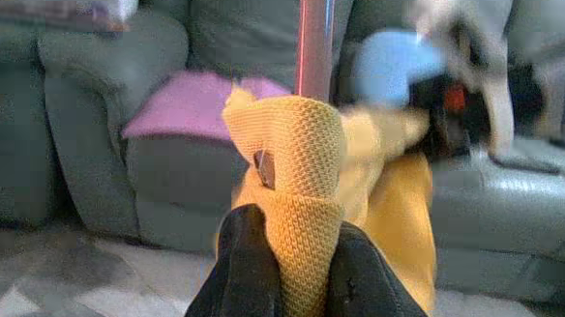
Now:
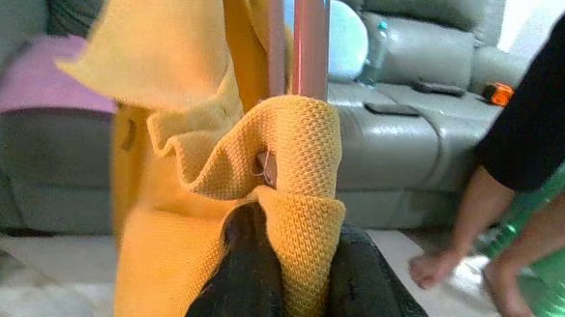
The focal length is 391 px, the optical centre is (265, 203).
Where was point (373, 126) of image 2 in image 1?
[500, 180]
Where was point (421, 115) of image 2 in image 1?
[560, 173]
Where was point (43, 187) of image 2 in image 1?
[160, 204]
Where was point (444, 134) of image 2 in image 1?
out of view
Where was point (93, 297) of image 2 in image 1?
hidden
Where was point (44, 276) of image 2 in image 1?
[149, 286]
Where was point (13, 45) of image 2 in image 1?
[157, 78]
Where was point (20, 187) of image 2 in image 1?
[143, 201]
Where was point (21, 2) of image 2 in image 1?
[170, 43]
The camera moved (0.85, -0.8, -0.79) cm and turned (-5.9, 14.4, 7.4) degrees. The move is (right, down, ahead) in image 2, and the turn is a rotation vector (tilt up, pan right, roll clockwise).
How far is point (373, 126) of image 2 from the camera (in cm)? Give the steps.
Match in image 1: (500, 180)
Lens distortion: small
With the camera's turn undone = (500, 180) rotated by (5.9, -14.4, -7.4) degrees = (377, 122)
Disparity in x = 377 - 373 = 4 px, too small to triangulate
Depth ≈ 104.6 cm
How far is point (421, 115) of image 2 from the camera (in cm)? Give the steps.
Match in image 1: (560, 173)
Lens distortion: small
With the camera's turn undone = (560, 173) rotated by (5.9, -14.4, -7.4) degrees = (424, 111)
Disparity in y = 111 - 115 = -4 px, too small to triangulate
Depth ≈ 114.2 cm
